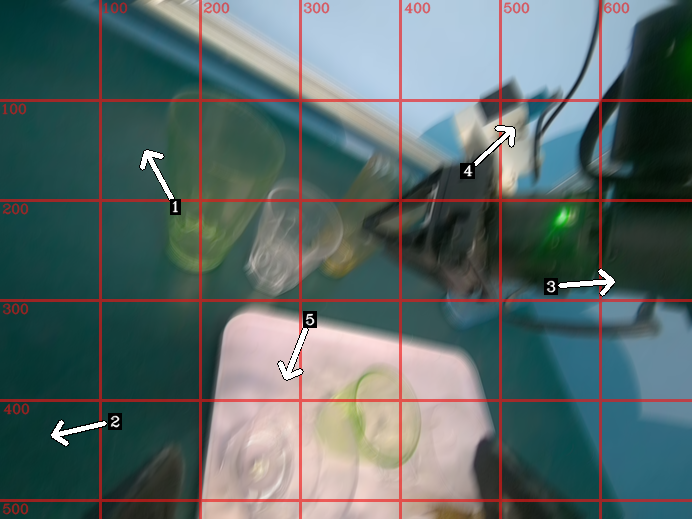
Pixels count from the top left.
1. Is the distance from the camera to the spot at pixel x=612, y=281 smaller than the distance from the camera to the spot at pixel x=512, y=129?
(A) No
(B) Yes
B
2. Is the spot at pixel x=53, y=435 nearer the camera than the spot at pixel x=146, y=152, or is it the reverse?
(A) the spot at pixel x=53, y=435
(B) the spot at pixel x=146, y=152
A
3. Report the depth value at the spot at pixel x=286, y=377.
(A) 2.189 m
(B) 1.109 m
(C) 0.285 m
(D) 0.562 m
C
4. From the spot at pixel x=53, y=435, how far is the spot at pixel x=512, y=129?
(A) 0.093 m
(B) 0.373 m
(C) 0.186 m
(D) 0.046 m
B
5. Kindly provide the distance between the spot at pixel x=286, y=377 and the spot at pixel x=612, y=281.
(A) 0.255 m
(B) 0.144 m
A
